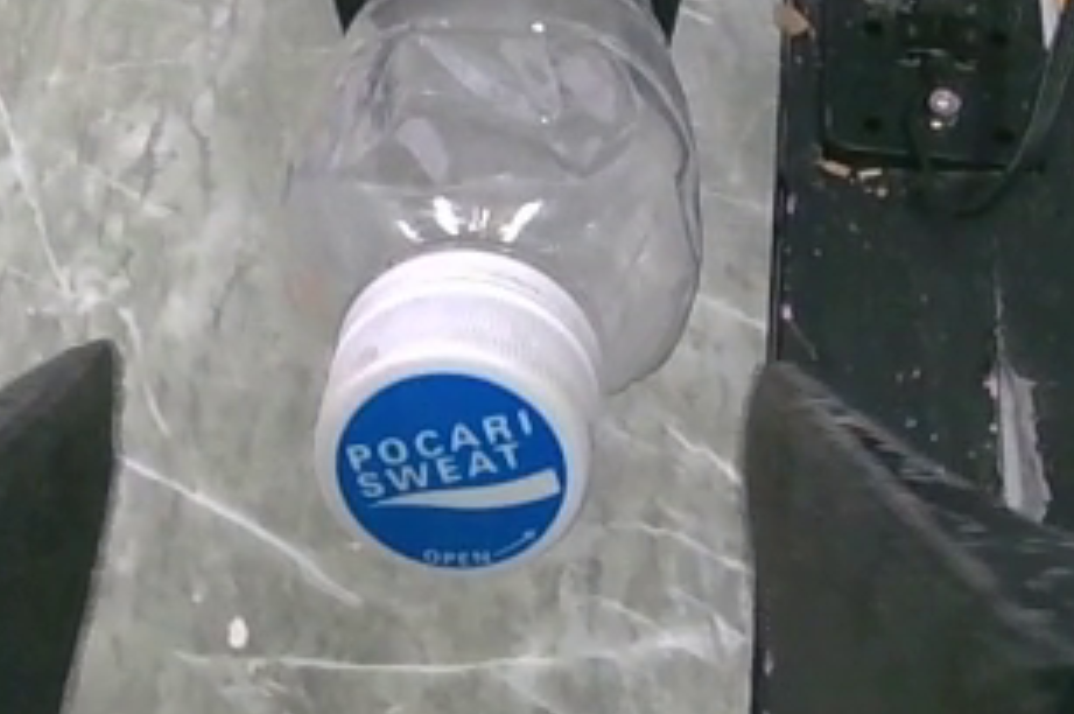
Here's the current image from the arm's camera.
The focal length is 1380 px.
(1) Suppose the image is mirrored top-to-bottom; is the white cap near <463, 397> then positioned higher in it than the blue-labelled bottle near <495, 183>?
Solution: yes
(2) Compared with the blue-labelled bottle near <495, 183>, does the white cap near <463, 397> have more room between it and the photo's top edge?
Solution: yes
